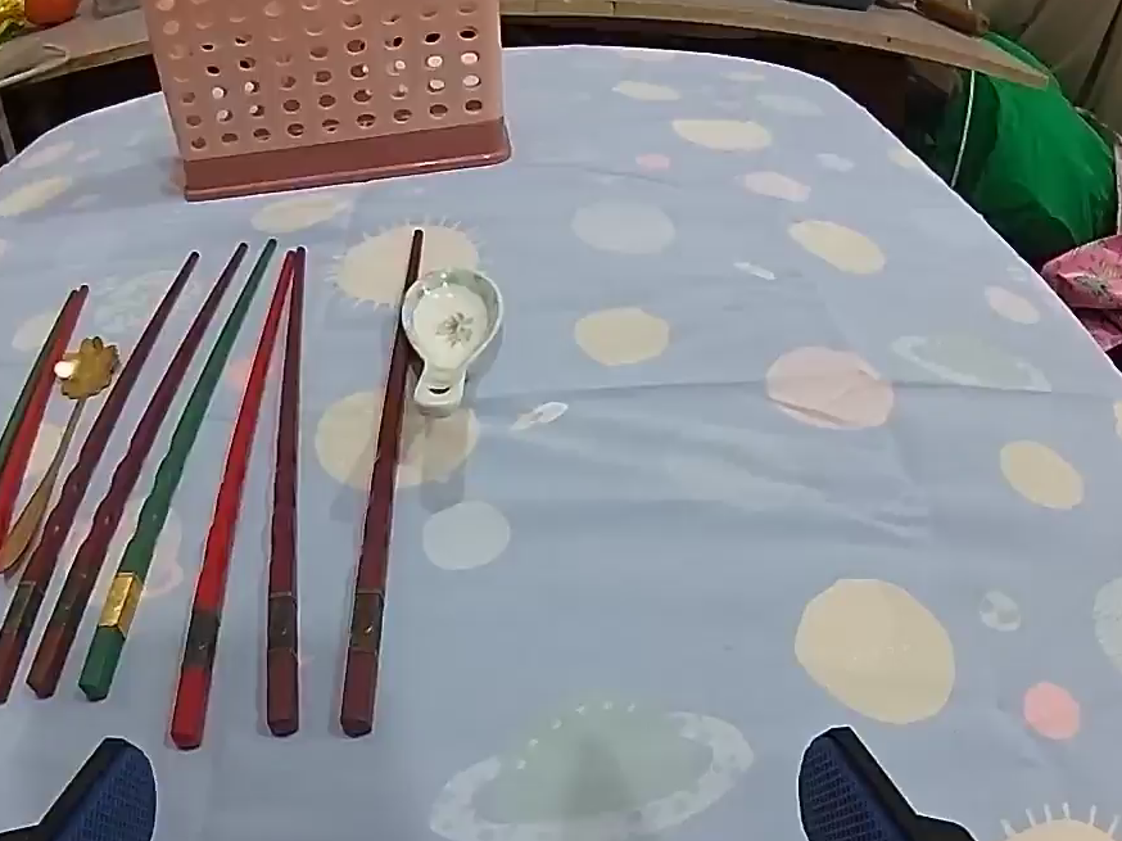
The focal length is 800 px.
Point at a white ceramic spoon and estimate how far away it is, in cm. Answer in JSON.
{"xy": [452, 330], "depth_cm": 29.1}
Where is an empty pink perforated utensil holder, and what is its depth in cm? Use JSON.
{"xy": [330, 54], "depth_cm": 34.4}
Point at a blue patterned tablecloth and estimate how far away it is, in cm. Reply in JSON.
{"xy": [734, 459], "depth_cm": 24.1}
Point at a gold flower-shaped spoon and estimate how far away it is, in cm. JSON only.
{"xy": [67, 433], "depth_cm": 27.0}
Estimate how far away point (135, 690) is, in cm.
19.6
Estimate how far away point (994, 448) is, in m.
0.240
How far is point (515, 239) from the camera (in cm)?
33.7
